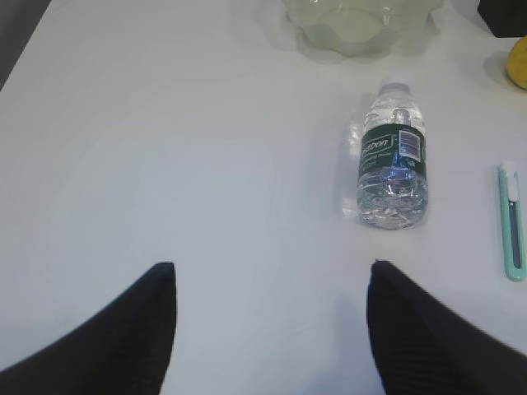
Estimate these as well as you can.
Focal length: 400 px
The lateral shift required before the jaws line up with the bottle located at (392,189) is 10.4 centimetres right.
Measured along the approach axis, the fingertips are short of the bottle located at (392,189) by 21.5 centimetres.
